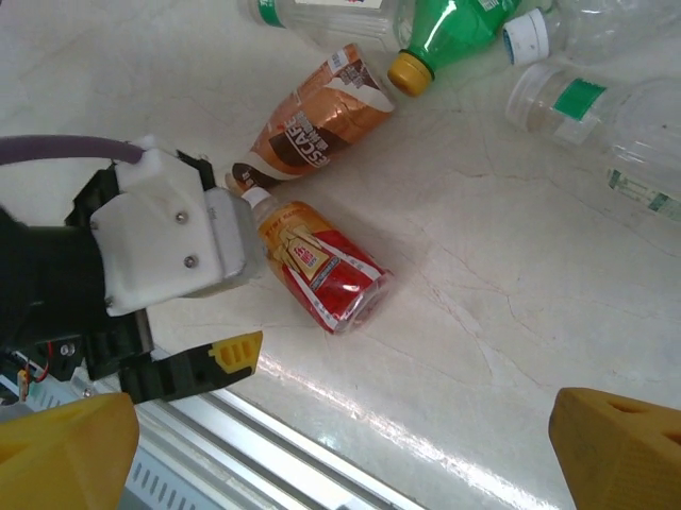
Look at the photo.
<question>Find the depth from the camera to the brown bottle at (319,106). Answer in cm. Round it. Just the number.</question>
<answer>29</answer>
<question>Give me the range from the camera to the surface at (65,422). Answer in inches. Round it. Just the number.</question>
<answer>3</answer>
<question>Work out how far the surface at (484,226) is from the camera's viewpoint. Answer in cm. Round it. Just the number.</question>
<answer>30</answer>
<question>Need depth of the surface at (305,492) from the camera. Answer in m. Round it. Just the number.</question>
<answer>0.32</answer>
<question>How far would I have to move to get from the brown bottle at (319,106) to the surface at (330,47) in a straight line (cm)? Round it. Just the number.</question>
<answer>9</answer>
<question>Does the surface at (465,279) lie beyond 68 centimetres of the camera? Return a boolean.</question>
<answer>false</answer>
